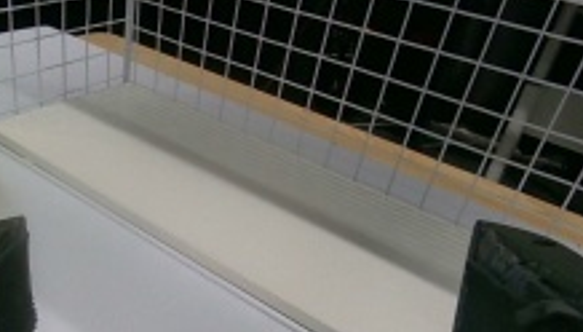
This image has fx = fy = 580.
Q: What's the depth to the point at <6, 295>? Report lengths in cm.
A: 7.8 centimeters.
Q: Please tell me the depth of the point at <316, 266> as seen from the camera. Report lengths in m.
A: 0.346 meters.
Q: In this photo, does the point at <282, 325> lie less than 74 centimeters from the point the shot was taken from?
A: Yes.
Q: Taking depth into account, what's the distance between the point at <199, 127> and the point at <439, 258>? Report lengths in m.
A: 0.215 meters.
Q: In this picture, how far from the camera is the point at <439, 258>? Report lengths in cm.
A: 38.0 centimeters.
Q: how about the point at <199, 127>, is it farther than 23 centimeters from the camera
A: Yes.
